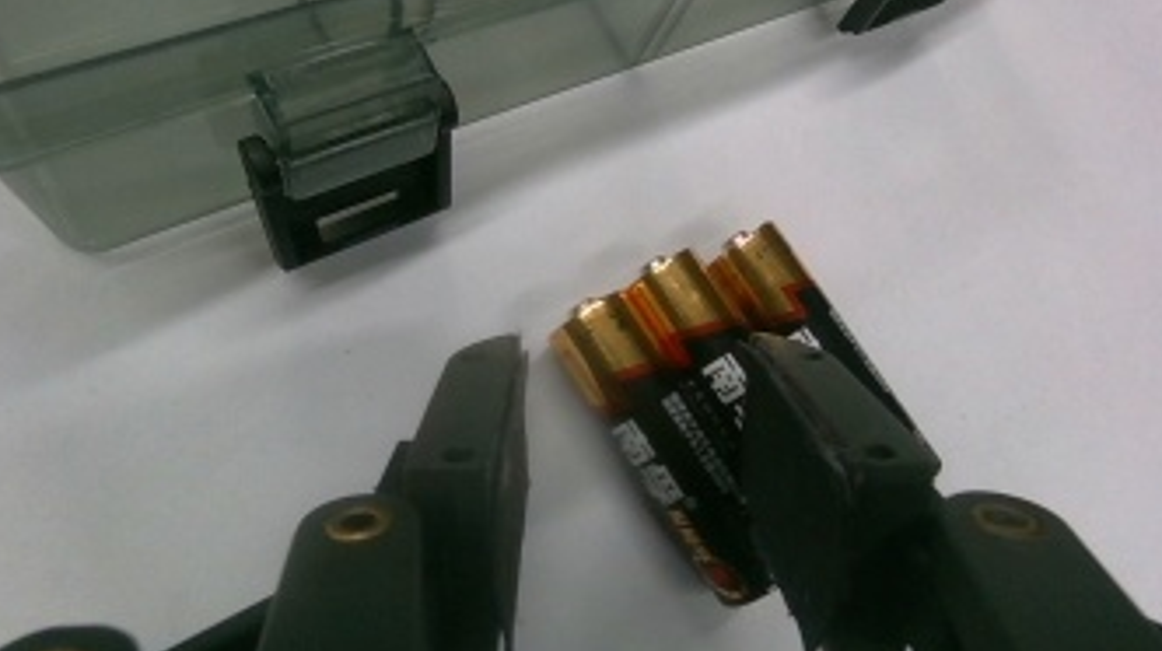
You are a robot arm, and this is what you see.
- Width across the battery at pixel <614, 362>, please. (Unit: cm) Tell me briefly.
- 1.2 cm or so.
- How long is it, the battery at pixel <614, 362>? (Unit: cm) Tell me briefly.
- Looks like 4.9 cm.
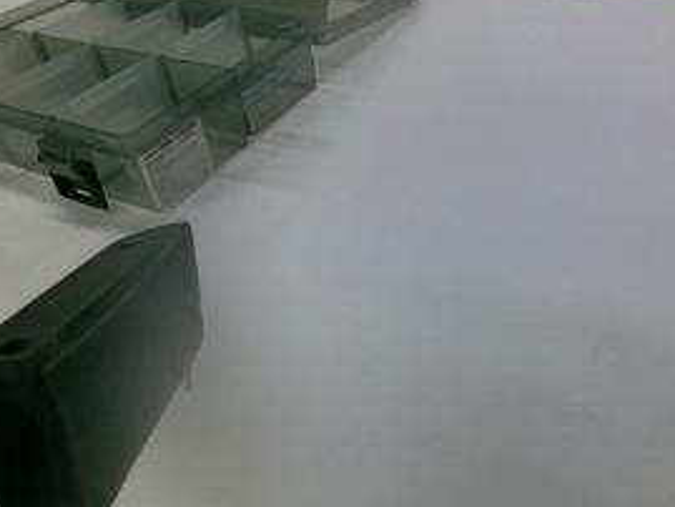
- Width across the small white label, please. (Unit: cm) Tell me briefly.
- 3.2 cm or so.
